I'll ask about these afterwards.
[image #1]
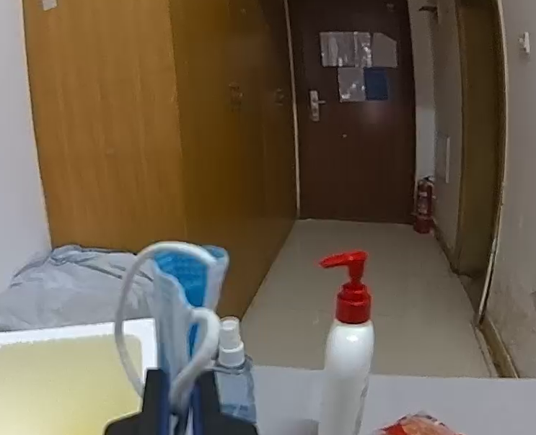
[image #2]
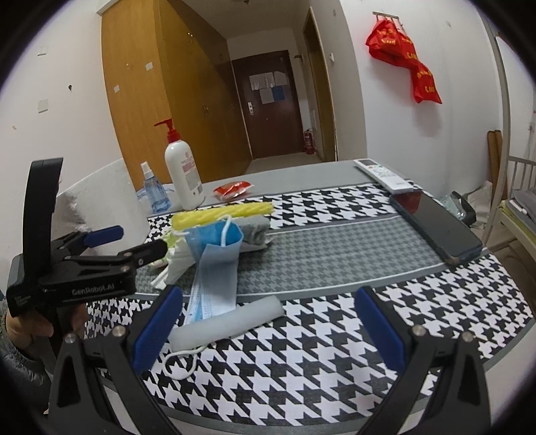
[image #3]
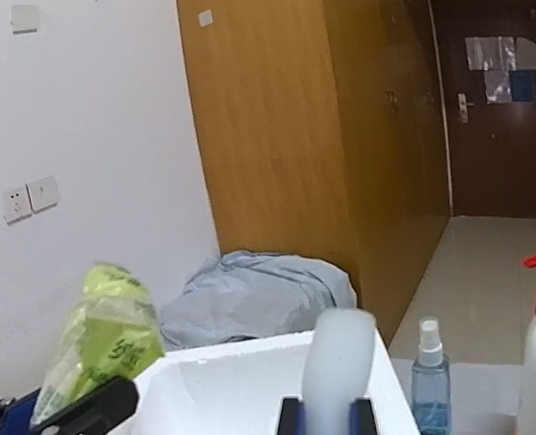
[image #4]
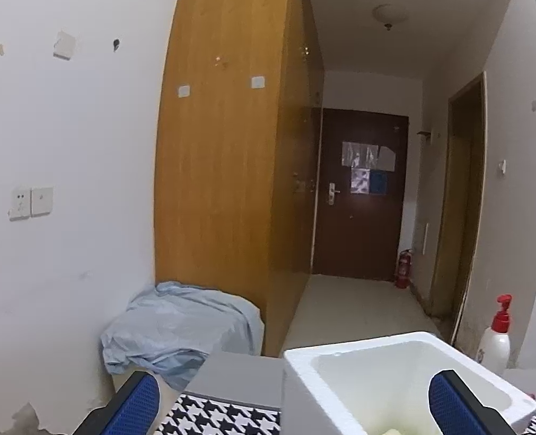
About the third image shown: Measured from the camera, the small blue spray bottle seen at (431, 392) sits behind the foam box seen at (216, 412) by 0.05 meters.
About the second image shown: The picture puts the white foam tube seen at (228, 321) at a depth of 0.16 meters.
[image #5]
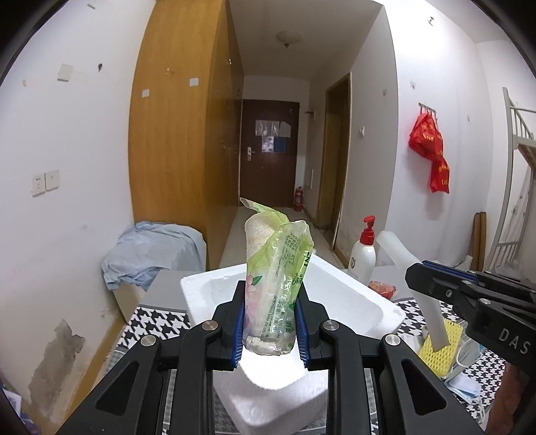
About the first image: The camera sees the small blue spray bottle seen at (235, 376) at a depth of 0.38 meters.
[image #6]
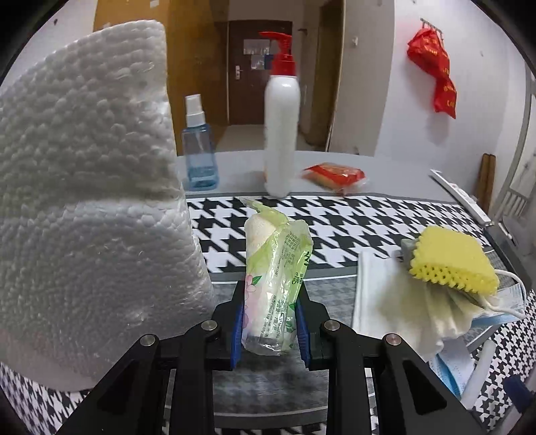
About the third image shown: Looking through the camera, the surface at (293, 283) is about 1.39 meters away.
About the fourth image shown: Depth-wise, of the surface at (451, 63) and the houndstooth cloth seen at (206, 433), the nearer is the houndstooth cloth seen at (206, 433).
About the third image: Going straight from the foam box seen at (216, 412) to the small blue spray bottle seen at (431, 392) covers 0.20 meters.
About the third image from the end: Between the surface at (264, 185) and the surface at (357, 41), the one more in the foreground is the surface at (264, 185).
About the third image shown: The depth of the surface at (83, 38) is 1.18 meters.
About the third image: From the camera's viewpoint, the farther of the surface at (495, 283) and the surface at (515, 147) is the surface at (515, 147).
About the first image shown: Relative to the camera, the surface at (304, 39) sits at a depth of 3.60 meters.
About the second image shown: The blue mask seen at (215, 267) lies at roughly 0.23 meters from the camera.
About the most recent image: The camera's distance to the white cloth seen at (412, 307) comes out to 0.14 meters.
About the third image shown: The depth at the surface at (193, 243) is 1.62 meters.
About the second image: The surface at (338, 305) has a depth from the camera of 0.17 meters.
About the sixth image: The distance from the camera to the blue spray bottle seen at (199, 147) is 0.23 meters.
